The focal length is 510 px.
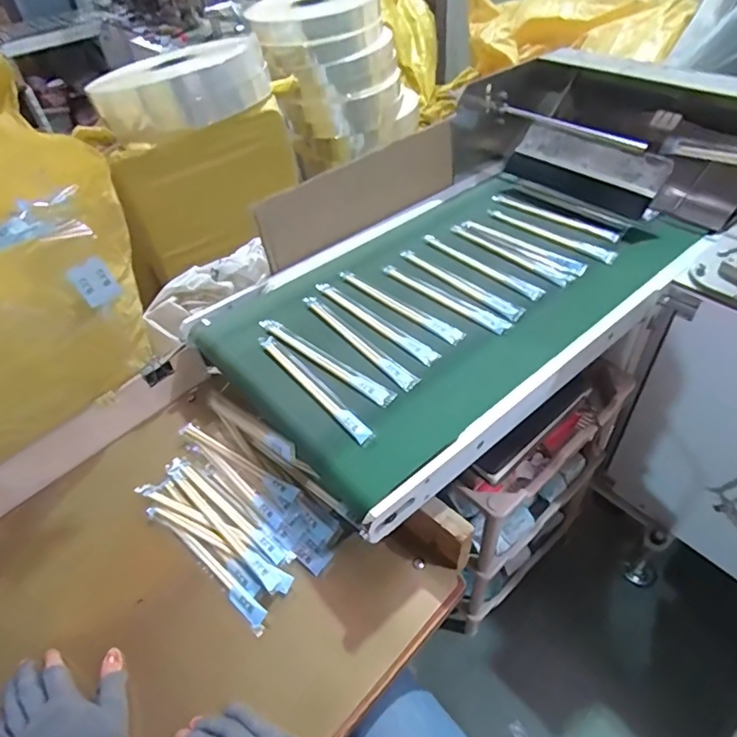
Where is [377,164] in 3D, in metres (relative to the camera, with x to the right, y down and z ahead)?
(0.014, -0.325, 0.817)

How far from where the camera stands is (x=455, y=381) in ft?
2.019

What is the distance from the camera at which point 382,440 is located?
58.4 cm

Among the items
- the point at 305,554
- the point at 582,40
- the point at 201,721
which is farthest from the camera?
the point at 582,40

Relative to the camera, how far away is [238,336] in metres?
0.706

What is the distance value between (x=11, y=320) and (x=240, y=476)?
1.019 ft

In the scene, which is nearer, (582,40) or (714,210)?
(714,210)

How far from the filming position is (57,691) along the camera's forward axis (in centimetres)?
48.7

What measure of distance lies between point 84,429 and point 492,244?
0.655 meters

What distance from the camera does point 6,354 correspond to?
1.871ft

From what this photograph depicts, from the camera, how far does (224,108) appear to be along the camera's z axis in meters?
1.119

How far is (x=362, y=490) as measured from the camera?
1.938 feet

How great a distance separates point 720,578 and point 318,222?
1.004 metres

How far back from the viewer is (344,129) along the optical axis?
1.557 metres

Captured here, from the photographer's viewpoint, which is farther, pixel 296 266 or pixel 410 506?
pixel 296 266

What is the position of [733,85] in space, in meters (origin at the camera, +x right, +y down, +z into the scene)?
(0.541, -0.419, 0.760)

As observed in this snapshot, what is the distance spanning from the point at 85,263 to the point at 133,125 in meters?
0.684

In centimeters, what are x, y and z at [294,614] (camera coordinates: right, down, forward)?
(-8.0, 26.6, 55.5)

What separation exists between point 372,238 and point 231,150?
53.2 centimetres

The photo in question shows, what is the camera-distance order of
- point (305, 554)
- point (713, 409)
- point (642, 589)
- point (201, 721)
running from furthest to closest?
point (642, 589) → point (713, 409) → point (305, 554) → point (201, 721)

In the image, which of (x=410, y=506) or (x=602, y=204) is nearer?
(x=410, y=506)

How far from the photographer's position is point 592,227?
32.47 inches

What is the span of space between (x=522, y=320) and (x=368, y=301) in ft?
0.705
